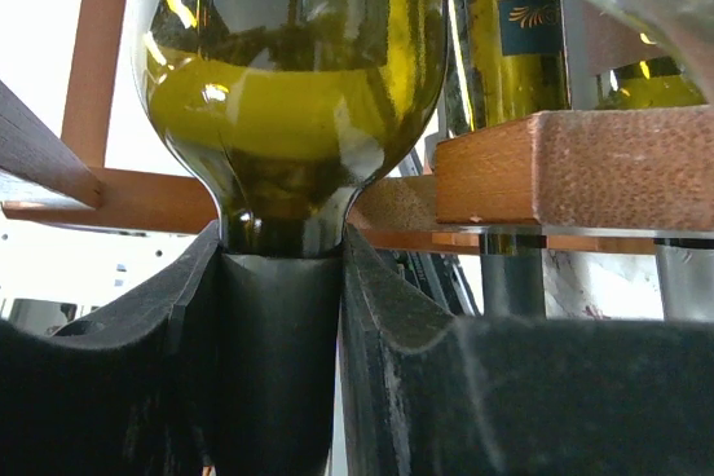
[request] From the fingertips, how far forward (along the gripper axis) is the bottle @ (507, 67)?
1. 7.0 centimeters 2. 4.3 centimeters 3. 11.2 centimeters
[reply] 3. 11.2 centimeters
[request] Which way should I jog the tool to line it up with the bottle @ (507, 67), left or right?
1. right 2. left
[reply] 1. right
